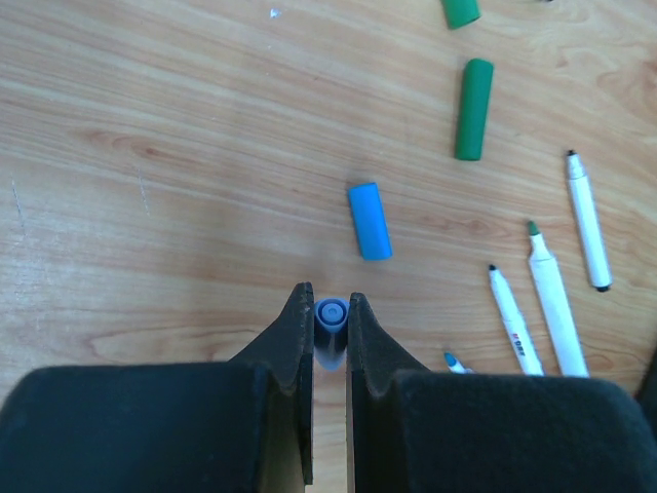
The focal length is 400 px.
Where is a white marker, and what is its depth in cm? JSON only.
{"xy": [544, 266], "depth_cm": 20.3}
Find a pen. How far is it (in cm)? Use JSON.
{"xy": [511, 317], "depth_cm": 20.1}
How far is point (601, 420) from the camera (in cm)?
3.2
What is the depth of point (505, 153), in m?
0.19
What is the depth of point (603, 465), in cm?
2.9
